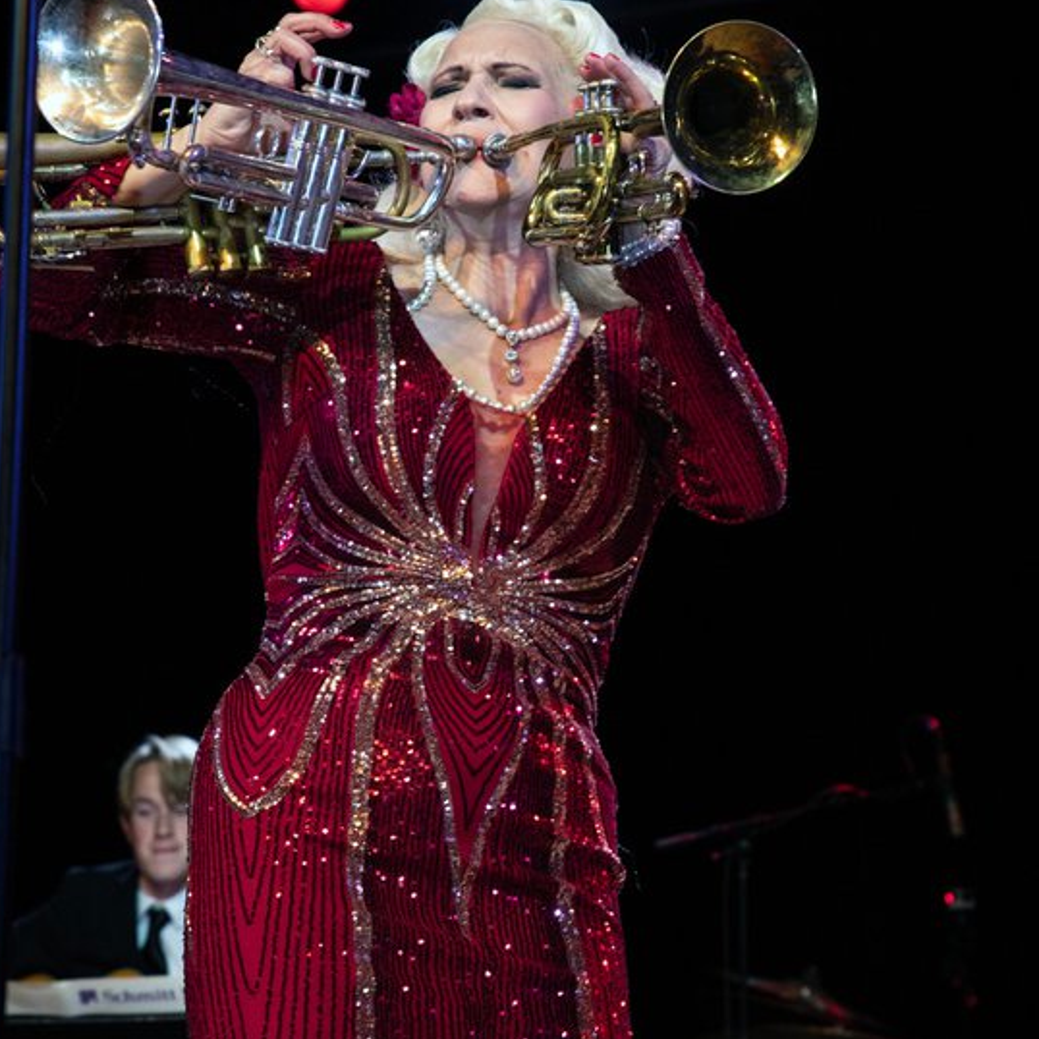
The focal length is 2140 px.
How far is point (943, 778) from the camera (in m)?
5.824
